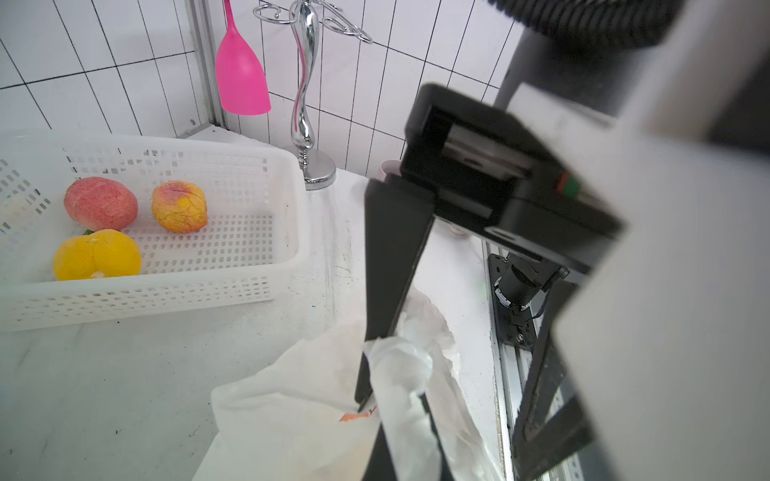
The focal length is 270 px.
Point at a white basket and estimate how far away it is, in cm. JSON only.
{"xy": [234, 287], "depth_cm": 32.1}
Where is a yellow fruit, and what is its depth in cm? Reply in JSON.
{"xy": [98, 255], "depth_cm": 30.4}
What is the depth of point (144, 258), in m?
0.377
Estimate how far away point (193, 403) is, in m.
0.282
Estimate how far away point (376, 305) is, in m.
0.093
